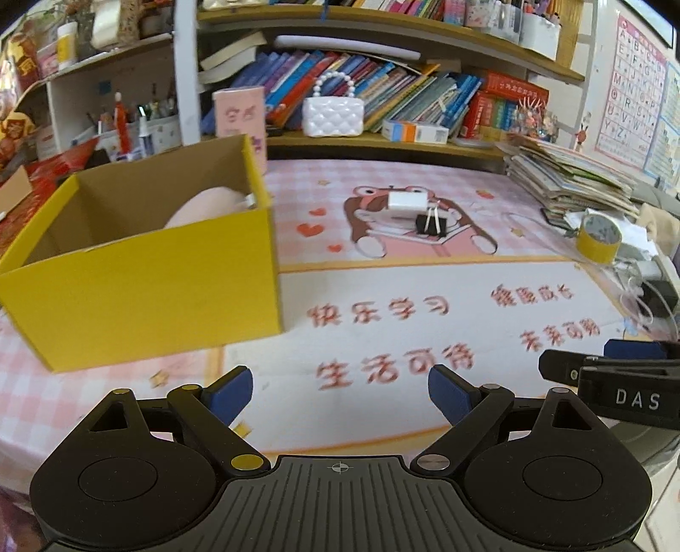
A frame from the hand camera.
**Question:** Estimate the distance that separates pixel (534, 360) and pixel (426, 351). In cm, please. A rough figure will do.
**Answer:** 11cm

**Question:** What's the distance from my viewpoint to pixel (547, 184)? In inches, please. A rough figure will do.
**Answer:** 19in

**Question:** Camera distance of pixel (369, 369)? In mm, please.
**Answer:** 242mm

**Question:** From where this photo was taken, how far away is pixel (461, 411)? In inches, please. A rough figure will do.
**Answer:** 4in

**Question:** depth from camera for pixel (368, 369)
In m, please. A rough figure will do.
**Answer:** 0.24m

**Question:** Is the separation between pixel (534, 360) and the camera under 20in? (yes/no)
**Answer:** yes

